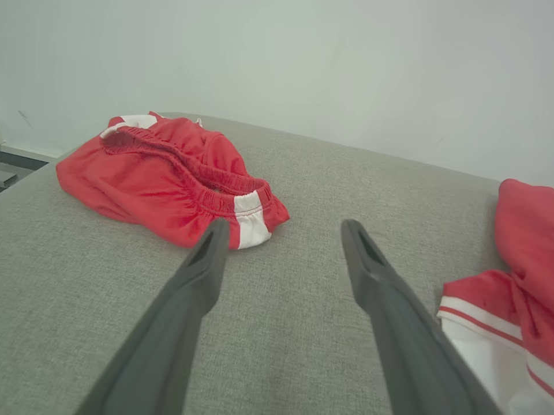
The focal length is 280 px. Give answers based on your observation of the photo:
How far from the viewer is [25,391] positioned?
142mm

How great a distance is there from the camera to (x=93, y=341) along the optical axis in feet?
0.543

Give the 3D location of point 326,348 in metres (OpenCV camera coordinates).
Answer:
(0.032, 0.092, 0.179)

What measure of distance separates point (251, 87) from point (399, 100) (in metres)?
0.317

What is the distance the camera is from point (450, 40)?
531 millimetres

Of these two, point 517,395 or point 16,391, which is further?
point 517,395

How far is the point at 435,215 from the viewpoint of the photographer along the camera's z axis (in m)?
0.306

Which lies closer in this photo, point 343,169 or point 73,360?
point 73,360

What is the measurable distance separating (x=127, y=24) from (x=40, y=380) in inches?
27.12

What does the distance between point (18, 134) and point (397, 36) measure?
1014 millimetres

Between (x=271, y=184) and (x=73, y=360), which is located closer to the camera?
(x=73, y=360)

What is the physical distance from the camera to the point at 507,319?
0.655ft

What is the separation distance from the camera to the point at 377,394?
0.532 ft

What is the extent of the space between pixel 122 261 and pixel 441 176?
417 millimetres

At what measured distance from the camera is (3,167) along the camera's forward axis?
0.712 meters

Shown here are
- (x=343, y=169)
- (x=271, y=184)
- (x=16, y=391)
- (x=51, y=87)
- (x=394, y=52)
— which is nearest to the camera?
(x=16, y=391)

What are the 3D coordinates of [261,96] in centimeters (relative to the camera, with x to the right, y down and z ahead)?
(-3.5, -24.8, 63.6)

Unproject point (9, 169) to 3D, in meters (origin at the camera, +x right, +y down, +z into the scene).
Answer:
(-0.707, -0.103, 0.717)

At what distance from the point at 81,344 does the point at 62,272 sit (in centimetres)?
6.2

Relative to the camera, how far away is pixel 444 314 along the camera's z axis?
0.660ft

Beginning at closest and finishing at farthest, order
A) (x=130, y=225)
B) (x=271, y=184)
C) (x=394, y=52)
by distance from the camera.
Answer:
(x=130, y=225), (x=271, y=184), (x=394, y=52)

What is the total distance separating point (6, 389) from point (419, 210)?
0.364 meters

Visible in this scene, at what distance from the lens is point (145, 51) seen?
2.033 ft
